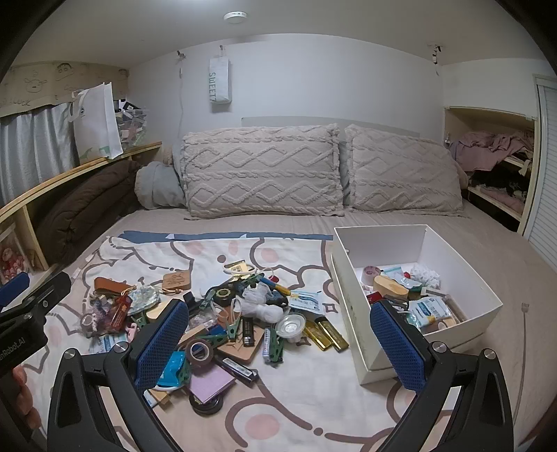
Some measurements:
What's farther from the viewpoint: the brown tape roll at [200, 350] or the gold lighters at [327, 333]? the gold lighters
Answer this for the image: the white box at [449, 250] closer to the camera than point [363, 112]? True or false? true
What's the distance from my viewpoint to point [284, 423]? roughly 20.8 cm
